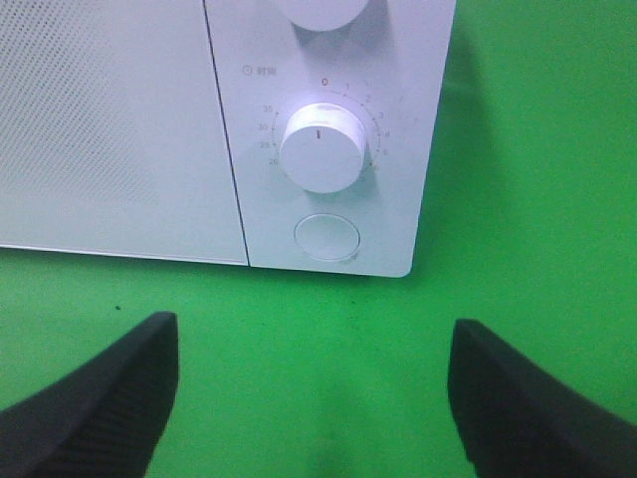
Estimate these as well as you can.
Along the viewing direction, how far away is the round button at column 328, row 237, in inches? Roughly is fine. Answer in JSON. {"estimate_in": 10}
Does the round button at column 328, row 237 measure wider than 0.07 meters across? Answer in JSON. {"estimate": false}
